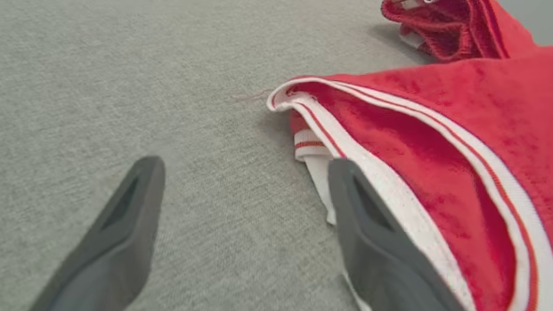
The distance between the camera and the point at (x=330, y=246) comes out to 17.0 centimetres.
In the comparison between the point at (x=355, y=56) and the point at (x=26, y=192), the closer to the camera is the point at (x=26, y=192).
The vector from the point at (x=330, y=246) to the point at (x=26, y=192) has a length of 11.3 centimetres.
Seen from the camera, the point at (x=44, y=307) lies at a depth of 6.5 centimetres.
From the viewpoint of this photo, the point at (x=47, y=203) is 15.1 centimetres away.
The range from the camera to the point at (x=334, y=30) is 32.9 centimetres.
